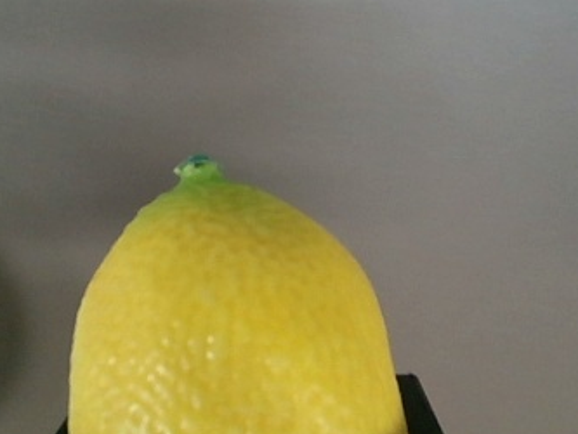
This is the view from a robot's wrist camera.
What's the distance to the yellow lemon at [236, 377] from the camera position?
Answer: about 10.9 cm
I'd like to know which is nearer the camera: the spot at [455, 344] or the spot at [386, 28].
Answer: the spot at [386, 28]
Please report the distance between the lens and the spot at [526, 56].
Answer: about 34.3 cm
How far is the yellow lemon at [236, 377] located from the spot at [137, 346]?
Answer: about 1.7 cm
